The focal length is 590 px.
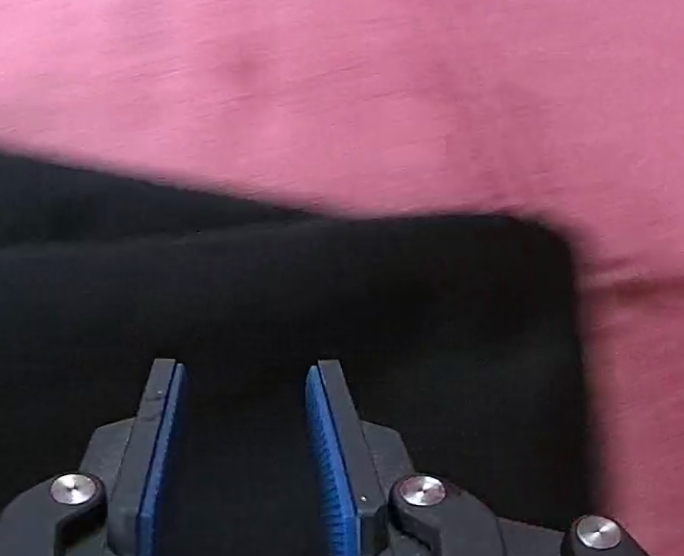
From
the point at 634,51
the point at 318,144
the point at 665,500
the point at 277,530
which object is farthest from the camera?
the point at 634,51

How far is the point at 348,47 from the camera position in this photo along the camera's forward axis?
0.271 meters

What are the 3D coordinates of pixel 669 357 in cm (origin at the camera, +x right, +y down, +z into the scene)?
(13.0, 3.3, 20.7)

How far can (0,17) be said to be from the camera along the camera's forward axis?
27.6 centimetres

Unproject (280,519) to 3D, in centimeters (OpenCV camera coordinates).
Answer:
(-1.4, 6.4, 14.6)

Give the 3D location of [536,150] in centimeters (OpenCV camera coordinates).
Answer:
(8.7, -5.4, 24.8)

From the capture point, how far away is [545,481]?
0.495 feet

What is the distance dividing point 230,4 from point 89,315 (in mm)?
195

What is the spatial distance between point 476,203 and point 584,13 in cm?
17.2

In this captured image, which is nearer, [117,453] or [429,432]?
[117,453]

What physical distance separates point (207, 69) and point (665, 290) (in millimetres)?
226

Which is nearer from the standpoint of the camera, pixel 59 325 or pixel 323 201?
pixel 59 325

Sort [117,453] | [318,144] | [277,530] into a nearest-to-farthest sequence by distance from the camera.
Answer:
1. [117,453]
2. [277,530]
3. [318,144]

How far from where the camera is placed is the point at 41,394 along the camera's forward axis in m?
0.155

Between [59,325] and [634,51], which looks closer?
[59,325]

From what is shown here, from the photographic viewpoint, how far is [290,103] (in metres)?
0.251

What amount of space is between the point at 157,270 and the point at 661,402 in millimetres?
190

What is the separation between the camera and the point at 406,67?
0.878 ft

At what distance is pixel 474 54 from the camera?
276 millimetres

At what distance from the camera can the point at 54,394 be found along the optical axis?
15.5cm

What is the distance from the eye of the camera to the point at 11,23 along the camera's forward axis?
27.4 centimetres

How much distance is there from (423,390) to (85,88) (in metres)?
0.205

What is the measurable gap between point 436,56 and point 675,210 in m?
0.137
